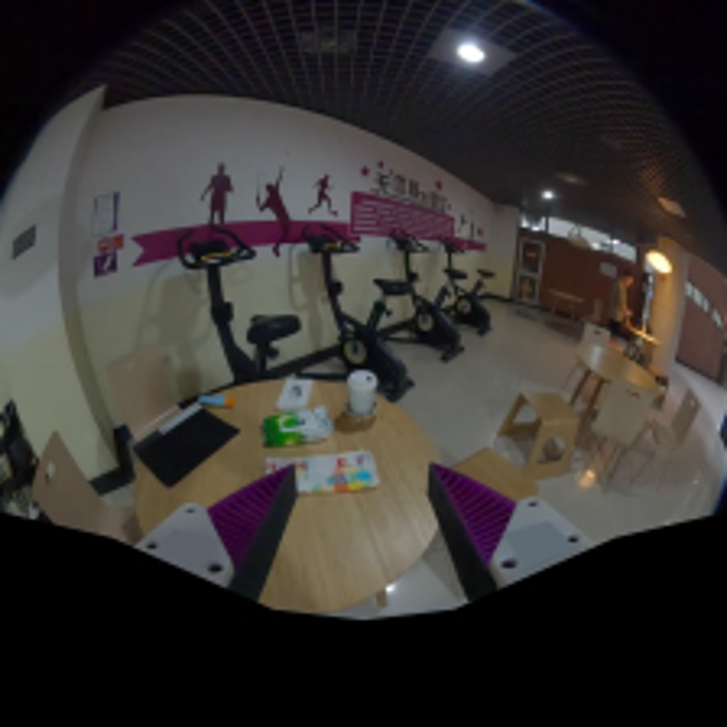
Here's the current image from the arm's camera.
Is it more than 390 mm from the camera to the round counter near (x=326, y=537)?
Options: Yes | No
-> Yes
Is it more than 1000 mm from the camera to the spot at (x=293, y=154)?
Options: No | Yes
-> Yes
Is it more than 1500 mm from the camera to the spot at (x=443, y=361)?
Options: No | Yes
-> Yes
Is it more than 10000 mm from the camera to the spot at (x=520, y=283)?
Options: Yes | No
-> No
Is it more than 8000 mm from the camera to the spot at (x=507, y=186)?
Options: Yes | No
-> No
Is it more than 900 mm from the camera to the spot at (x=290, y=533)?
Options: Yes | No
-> No
